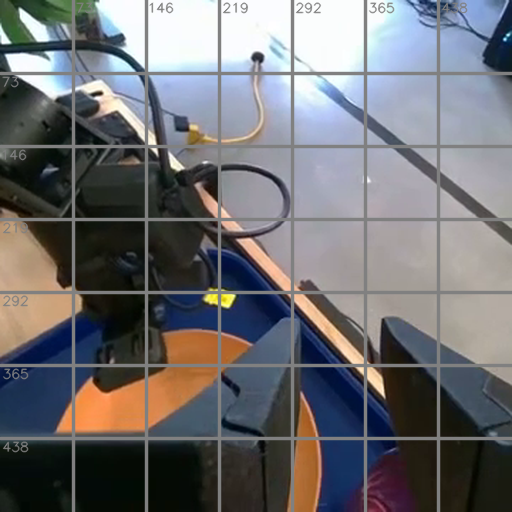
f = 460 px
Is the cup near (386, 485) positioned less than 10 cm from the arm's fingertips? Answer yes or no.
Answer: no
